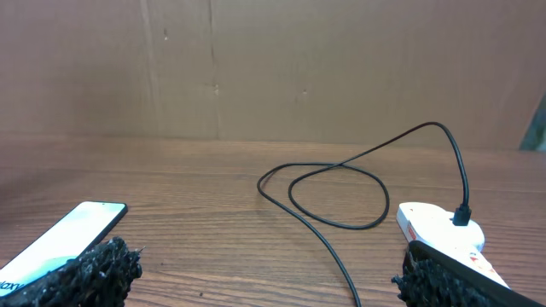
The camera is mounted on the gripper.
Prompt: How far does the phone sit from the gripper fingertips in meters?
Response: The gap is 0.375 meters.

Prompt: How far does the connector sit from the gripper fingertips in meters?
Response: The gap is 0.285 meters.

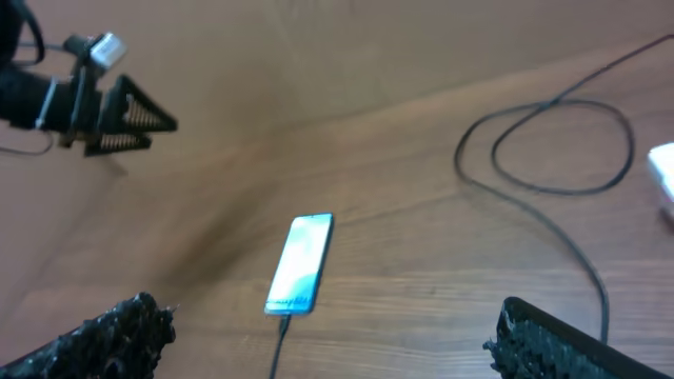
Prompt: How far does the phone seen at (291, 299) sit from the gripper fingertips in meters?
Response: The gap is 0.395 meters.

